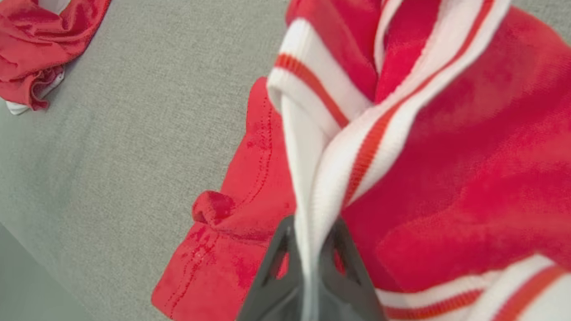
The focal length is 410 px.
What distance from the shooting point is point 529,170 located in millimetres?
150

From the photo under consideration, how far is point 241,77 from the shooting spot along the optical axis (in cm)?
27.5

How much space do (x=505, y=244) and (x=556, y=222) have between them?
0.062 feet

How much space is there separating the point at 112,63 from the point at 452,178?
328 mm

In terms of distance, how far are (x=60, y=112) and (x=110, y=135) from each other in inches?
4.19

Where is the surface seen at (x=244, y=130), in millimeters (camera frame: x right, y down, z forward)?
(-25, -18, 258)

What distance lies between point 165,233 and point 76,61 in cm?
25.2

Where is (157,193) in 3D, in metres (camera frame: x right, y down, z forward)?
(-0.091, 0.024, 0.292)

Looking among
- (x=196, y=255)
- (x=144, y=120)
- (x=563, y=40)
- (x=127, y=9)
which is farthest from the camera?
(x=127, y=9)

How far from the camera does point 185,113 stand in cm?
29.8

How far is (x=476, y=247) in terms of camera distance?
0.15 metres

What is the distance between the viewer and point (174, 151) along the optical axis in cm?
29.3

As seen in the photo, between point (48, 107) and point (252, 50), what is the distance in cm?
27.7

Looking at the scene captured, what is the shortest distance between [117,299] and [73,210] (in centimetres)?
10.3

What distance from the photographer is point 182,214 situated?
10.66 inches

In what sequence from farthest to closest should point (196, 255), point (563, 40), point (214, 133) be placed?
point (214, 133), point (196, 255), point (563, 40)

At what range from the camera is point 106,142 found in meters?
0.35

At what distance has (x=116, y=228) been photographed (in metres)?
0.31

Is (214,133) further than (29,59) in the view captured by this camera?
No

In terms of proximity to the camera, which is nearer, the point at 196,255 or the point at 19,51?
the point at 196,255

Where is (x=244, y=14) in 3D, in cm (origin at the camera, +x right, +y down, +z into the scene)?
(-2.8, -10.2, 29.6)

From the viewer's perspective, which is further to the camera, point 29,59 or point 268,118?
point 29,59

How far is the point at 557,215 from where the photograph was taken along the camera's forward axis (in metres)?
0.14
